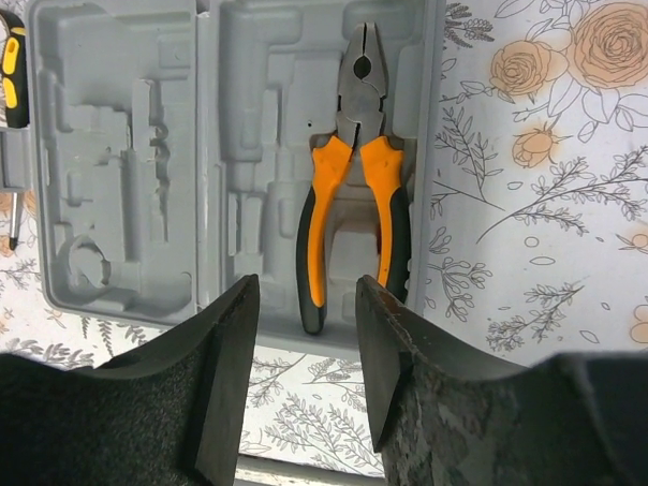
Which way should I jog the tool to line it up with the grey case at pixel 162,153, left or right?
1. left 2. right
1
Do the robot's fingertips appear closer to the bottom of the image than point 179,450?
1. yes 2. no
2
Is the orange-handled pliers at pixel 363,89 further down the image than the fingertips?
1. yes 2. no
2
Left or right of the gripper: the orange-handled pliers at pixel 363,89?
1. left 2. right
2
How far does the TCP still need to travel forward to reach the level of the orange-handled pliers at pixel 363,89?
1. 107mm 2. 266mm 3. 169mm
1
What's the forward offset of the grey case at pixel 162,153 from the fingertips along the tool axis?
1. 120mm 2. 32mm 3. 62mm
1
